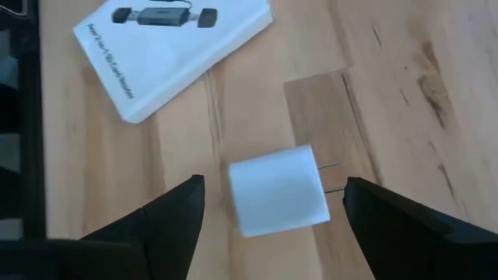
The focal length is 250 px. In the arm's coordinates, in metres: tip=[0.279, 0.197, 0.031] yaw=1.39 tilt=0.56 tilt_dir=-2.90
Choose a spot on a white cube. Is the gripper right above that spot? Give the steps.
White cube: pixel (276, 201)
Spot straight below the gripper: (283, 183)
Error right in the picture ≈ -0.003 m
Error up in the picture ≈ -0.009 m
Picture right, in the arm's axes = (cos(yaw), sin(yaw)) = (cos(1.39), sin(1.39)) = (0.180, 0.984)
Picture up, in the arm's axes = (-sin(yaw), cos(yaw)) = (-0.984, 0.180)
Move = error right × picture right + error up × picture up = -0.003 × (0.180, 0.984) + (-0.009) × (-0.984, 0.180) = (0.008, -0.005) m
Target = tip + move = (0.279, 0.197) + (0.008, -0.005) = (0.287, 0.192) m
Distance to move = √(0.008² + (-0.005)²) = 0.009 m
Lined up (within 0.02 m)? 0.009 < 0.02, so yes
